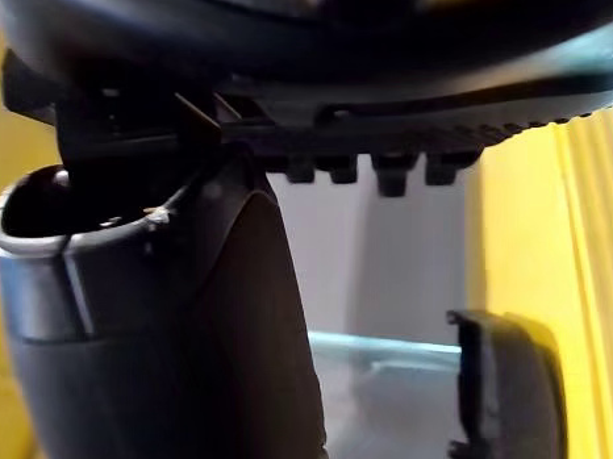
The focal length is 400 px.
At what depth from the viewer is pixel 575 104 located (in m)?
0.073

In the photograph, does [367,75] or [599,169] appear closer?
[367,75]

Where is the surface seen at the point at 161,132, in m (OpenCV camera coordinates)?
(-0.024, -0.016, 0.066)

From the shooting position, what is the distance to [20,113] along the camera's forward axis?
0.252 ft

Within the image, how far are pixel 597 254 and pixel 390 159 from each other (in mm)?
178

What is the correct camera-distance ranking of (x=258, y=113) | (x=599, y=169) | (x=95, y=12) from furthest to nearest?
(x=599, y=169) > (x=258, y=113) > (x=95, y=12)

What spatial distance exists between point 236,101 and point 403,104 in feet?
0.094

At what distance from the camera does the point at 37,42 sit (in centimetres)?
6.0

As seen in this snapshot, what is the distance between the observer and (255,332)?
70 mm

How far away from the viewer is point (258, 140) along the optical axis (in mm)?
88

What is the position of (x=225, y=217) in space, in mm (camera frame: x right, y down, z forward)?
(-13, -2, 65)

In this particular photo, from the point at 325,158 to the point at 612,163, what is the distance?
0.716 ft

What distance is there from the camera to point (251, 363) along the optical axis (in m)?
0.069

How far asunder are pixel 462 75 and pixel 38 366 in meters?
0.076

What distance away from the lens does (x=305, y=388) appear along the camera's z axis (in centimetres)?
8.7

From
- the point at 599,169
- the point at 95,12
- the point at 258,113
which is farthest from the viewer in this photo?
the point at 599,169

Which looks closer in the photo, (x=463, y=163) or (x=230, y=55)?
(x=230, y=55)

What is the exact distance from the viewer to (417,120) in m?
0.073

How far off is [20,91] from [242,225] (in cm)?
4.8

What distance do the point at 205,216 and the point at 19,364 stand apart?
0.037 meters

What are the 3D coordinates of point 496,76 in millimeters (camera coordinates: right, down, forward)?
(29, -23, 59)

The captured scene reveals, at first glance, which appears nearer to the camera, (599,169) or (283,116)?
(283,116)

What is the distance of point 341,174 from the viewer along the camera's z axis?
0.346 feet
